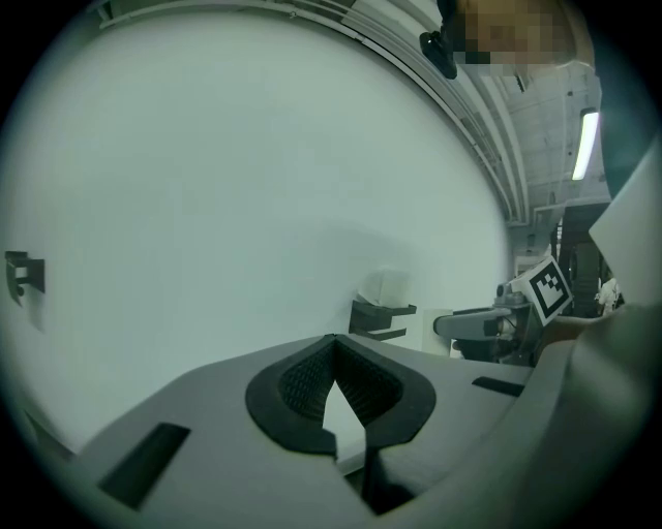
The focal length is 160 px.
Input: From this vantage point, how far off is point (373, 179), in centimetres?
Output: About 45.8 cm from the camera.
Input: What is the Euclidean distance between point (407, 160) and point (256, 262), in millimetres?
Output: They're about 687 mm apart.
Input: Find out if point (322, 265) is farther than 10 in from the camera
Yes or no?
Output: yes
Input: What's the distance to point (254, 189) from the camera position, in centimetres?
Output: Estimated at 30.8 cm.
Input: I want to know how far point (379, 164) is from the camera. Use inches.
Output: Roughly 18.5 in.
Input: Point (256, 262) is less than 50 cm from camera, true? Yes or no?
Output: yes
